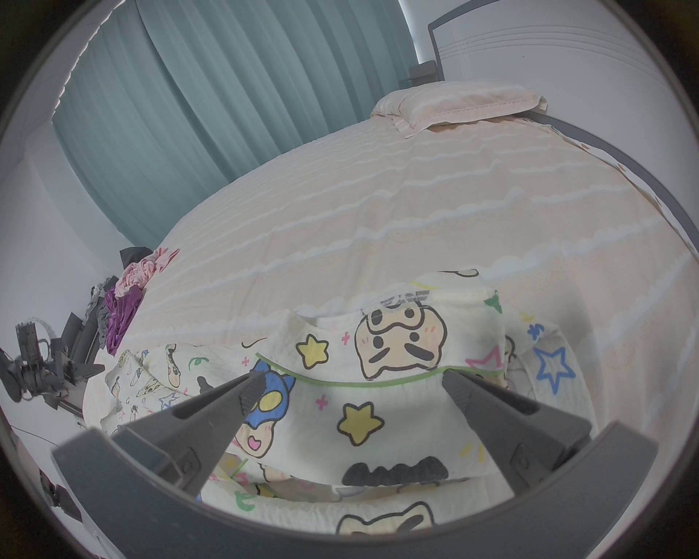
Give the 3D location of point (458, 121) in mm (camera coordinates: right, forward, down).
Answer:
(268, 338, -390)

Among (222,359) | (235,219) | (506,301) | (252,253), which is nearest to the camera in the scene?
(506,301)

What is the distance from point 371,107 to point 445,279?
4.755 feet

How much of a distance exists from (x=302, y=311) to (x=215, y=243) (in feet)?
1.118

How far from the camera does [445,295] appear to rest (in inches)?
3.97

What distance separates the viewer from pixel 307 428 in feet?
0.297

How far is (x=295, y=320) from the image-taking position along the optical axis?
143 mm

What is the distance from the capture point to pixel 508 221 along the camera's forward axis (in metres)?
0.137

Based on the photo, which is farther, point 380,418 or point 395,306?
point 395,306

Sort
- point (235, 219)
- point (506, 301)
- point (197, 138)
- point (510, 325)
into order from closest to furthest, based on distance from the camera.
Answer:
point (510, 325)
point (506, 301)
point (235, 219)
point (197, 138)

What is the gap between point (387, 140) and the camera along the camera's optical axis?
1.281ft

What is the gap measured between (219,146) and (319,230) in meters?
1.512

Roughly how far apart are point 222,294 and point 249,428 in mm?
182

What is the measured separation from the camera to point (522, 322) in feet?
0.240

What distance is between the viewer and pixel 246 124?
95.7 centimetres

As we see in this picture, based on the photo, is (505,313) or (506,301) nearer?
(505,313)

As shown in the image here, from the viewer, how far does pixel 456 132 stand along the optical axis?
31.7cm

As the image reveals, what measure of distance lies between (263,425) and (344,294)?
0.364ft

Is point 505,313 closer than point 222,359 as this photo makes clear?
Yes

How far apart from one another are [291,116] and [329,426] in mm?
1507

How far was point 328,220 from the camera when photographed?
9.25 inches

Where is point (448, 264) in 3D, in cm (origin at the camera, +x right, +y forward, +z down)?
(7.6, 13.5, -1.1)

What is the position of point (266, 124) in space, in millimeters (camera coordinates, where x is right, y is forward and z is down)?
(-558, 988, -1044)
